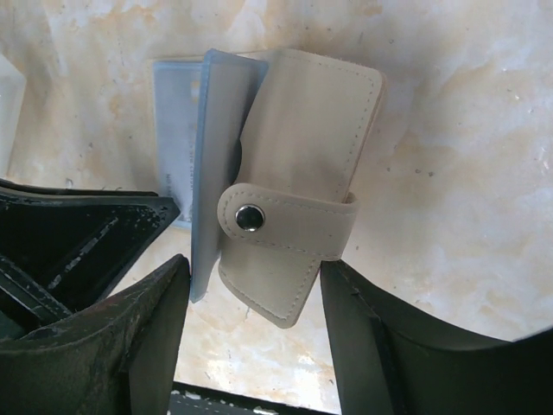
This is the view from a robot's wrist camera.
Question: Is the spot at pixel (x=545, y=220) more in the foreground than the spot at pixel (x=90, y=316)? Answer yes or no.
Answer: no

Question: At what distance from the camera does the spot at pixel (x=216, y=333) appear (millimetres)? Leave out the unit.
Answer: 253

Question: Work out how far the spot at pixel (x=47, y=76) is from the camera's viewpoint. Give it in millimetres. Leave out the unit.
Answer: 262

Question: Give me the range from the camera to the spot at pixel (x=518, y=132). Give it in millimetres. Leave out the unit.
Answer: 148

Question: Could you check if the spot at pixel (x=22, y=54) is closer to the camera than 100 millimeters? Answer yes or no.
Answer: no

